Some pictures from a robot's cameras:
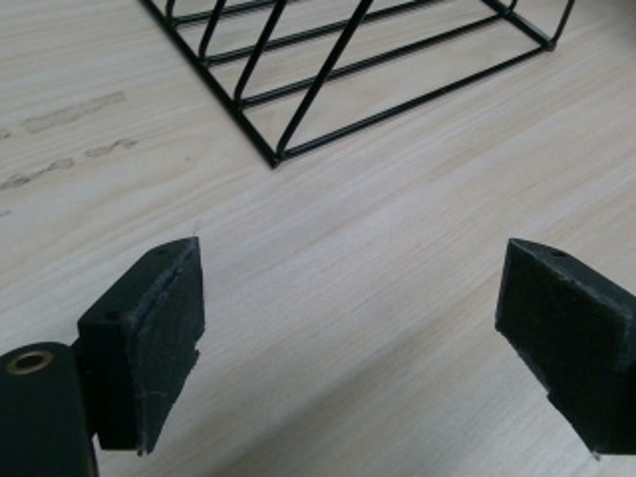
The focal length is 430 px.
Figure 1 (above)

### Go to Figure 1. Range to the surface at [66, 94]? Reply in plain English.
It's 17.2 cm away.

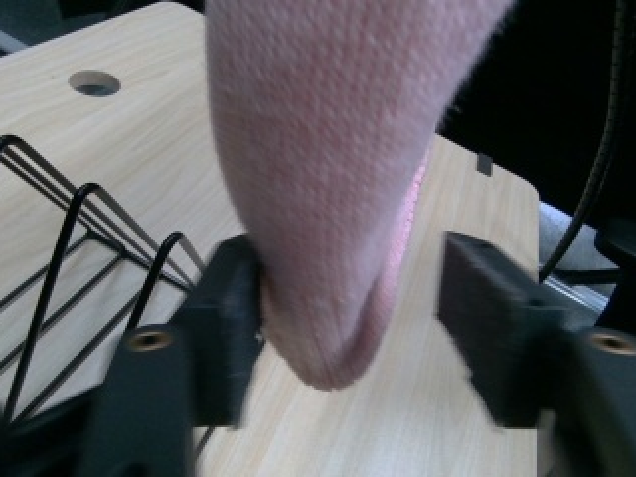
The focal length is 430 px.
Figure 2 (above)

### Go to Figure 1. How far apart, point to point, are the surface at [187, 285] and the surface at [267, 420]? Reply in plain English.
It comes to 5.7 cm.

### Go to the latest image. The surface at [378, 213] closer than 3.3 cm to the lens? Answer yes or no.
no

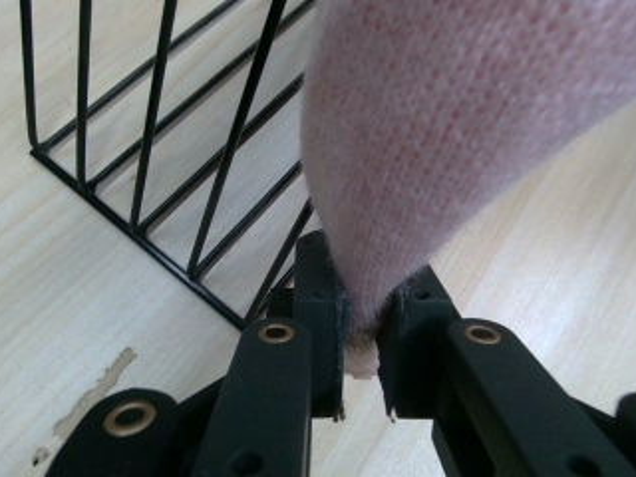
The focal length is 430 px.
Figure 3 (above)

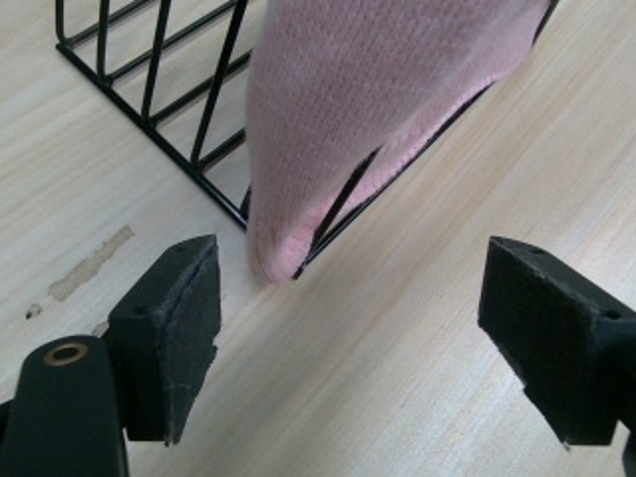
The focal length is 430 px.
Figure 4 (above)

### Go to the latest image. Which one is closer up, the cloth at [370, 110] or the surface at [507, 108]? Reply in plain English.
Going with the cloth at [370, 110].

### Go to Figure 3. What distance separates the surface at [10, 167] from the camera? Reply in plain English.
19.0 cm.

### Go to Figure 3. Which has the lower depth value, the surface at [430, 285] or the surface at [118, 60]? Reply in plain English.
The surface at [430, 285] sits closer.

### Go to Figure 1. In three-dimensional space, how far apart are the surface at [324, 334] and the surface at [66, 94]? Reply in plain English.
That's roughly 14.1 cm.

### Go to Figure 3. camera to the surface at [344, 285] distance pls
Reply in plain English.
8.5 cm or so.

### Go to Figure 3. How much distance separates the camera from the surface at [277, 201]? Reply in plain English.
20.2 cm, roughly.

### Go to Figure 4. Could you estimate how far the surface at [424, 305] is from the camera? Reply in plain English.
It's roughly 18.0 cm from the lens.

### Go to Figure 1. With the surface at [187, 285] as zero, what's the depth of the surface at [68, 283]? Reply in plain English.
Roughly 4.7 cm.

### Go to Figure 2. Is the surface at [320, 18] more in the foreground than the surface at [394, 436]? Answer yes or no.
yes

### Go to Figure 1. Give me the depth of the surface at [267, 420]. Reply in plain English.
That's 12.2 cm.

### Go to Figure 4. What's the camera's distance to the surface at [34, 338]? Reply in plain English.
Looks like 15.7 cm.

